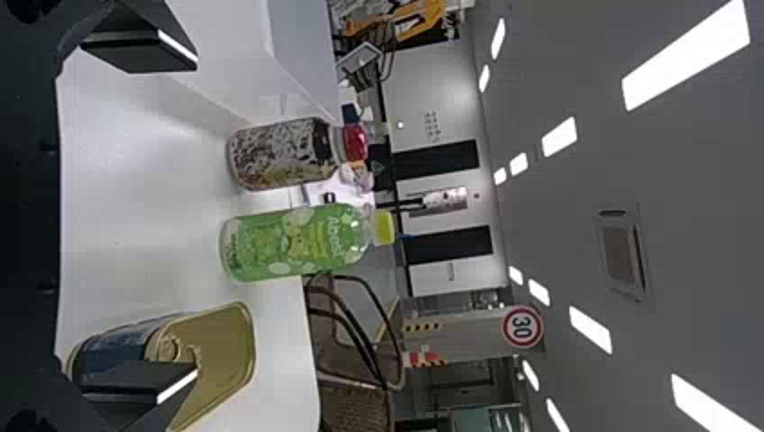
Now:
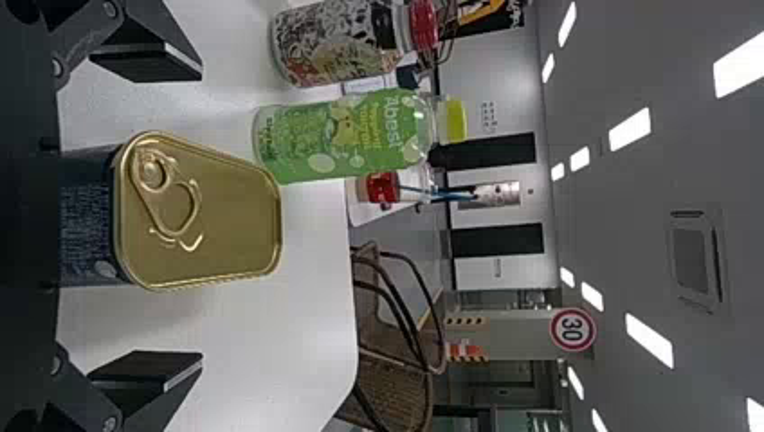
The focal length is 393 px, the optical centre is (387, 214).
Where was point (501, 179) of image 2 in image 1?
[448, 185]
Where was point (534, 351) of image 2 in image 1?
[490, 350]
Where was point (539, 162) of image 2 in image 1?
[482, 167]
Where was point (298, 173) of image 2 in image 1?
[260, 275]
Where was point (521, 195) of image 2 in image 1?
[468, 199]
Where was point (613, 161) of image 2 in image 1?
[548, 166]
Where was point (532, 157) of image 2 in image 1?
[475, 163]
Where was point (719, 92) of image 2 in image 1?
[629, 106]
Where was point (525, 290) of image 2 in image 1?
[478, 291]
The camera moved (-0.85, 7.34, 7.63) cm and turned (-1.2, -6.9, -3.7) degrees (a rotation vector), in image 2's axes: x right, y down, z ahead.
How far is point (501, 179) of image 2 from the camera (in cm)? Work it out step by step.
Same point in image 1: (448, 185)
Lens distortion: small
Without the rotation = (448, 185) rotated by (1.2, 6.9, 3.7) degrees = (500, 181)
Shift in y = 181 - 179 = 2 px, too small to triangulate
Depth ~ 838.4 cm
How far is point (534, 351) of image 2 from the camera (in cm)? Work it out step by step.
Same point in image 1: (490, 350)
Lens distortion: small
Without the rotation = (490, 350) rotated by (1.2, 6.9, 3.7) degrees = (532, 354)
Shift in y = 354 - 351 = 3 px, too small to triangulate
Depth ~ 517.3 cm
